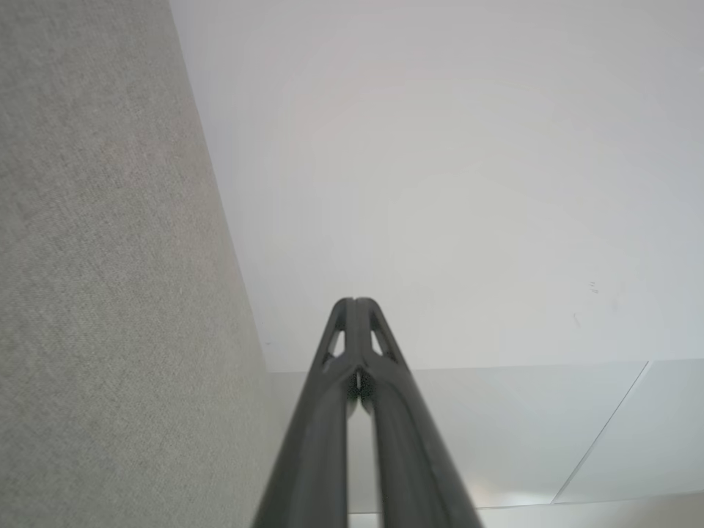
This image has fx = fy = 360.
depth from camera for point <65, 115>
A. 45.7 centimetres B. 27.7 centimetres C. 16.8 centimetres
C
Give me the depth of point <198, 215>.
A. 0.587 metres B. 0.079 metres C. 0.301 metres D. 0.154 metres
C
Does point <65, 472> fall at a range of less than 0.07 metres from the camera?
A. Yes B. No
B
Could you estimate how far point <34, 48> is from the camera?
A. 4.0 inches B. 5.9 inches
B
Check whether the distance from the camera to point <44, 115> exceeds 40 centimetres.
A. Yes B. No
B
